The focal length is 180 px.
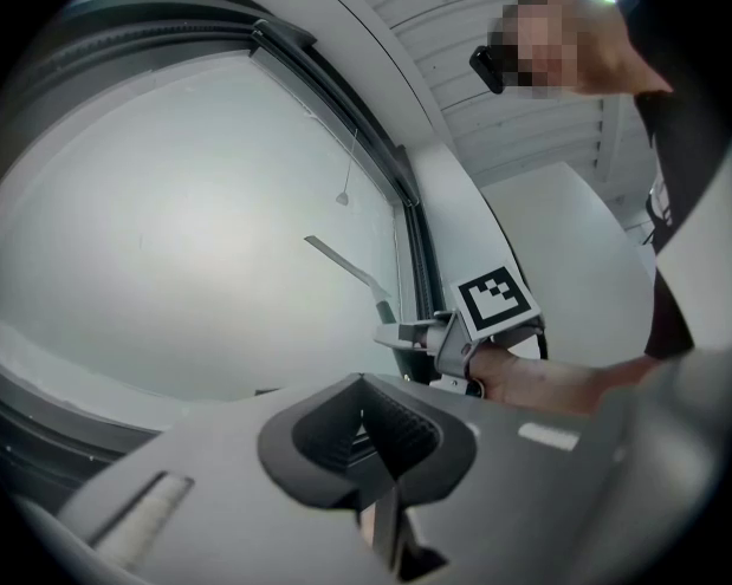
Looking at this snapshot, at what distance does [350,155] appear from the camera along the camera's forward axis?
51.2 cm

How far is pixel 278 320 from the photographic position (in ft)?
0.668

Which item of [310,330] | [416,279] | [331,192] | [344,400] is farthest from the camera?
[416,279]

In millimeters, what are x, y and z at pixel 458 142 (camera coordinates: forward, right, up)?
(1188, 811, 1312)

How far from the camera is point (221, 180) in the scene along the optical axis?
168 millimetres

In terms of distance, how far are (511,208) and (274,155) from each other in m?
0.715

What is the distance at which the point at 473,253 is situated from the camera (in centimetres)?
52.8

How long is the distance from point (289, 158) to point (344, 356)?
14.95 inches

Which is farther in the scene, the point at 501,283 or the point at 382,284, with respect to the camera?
the point at 382,284

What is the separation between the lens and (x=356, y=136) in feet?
1.434

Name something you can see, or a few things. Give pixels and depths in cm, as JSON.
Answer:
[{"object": "squeegee", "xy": [342, 261], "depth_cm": 34.0}]

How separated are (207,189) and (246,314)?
0.160 m

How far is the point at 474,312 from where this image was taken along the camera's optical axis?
14.4 centimetres

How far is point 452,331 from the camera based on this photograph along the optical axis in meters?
0.152

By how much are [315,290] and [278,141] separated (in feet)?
0.999

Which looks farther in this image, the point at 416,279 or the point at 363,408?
the point at 416,279

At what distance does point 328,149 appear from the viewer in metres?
0.409

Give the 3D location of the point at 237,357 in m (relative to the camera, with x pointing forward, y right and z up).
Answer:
(0.152, -0.130, -0.066)
